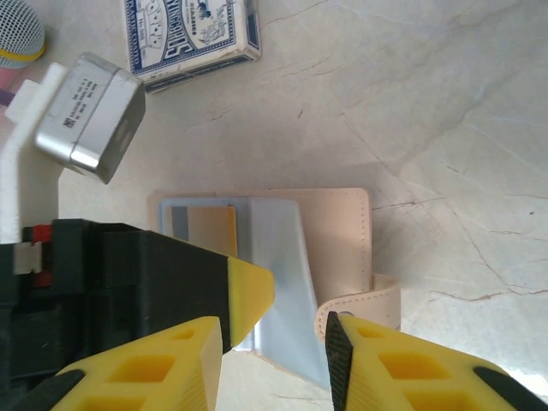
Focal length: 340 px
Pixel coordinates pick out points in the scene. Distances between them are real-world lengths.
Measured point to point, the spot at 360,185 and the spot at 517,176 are 3 inches apart.
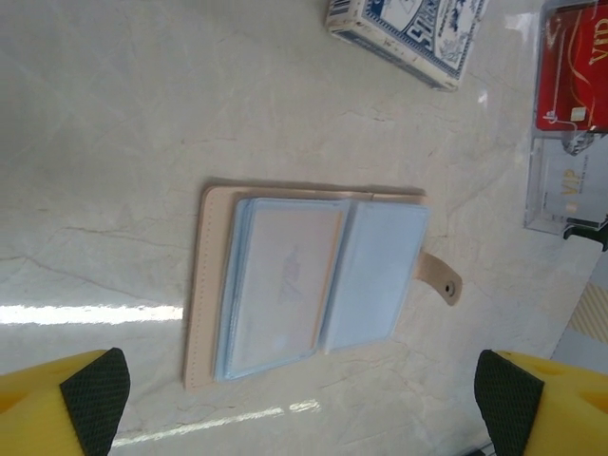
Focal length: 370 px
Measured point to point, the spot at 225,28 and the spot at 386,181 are 5 inches apart.
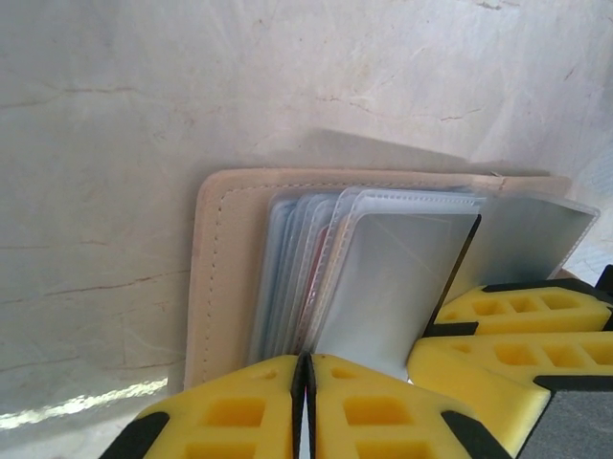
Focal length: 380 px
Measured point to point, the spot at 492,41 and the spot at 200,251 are 4 inches apart.
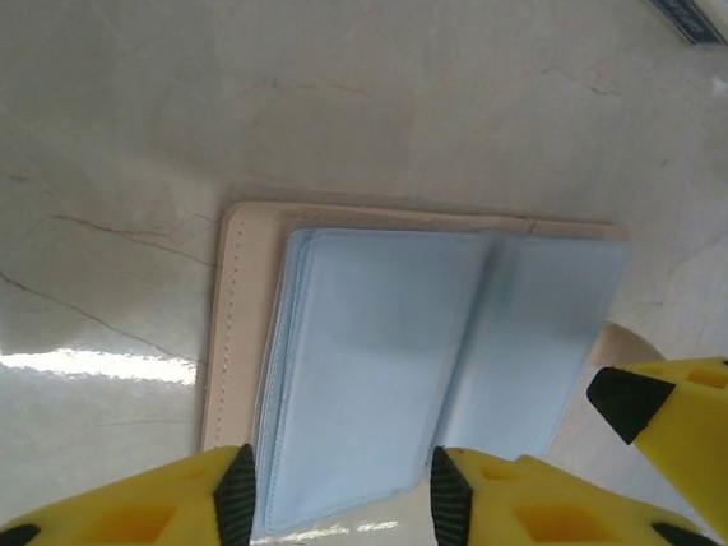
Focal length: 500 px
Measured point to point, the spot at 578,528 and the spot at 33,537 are 3 inches apart.
